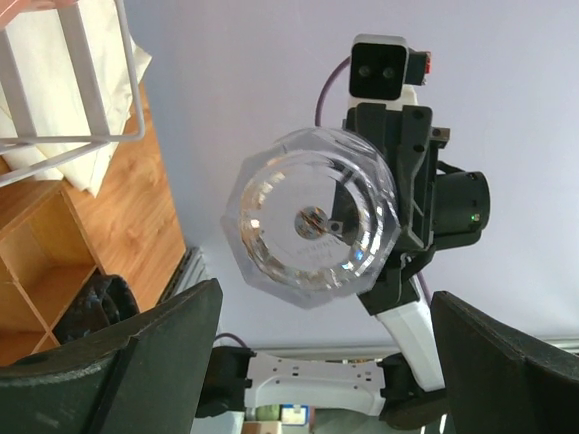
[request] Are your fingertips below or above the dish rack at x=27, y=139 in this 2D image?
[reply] In the 2D image, the fingertips are below the dish rack at x=27, y=139.
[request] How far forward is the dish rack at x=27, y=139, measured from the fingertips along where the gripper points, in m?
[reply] Close to 0.15 m.
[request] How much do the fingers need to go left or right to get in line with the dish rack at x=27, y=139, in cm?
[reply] Should be 22 cm to the left.
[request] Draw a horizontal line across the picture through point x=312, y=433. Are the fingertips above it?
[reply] Yes.
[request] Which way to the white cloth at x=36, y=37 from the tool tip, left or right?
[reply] Confirmed: left.
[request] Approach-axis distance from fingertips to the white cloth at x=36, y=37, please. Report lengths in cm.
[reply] Around 28 cm forward.
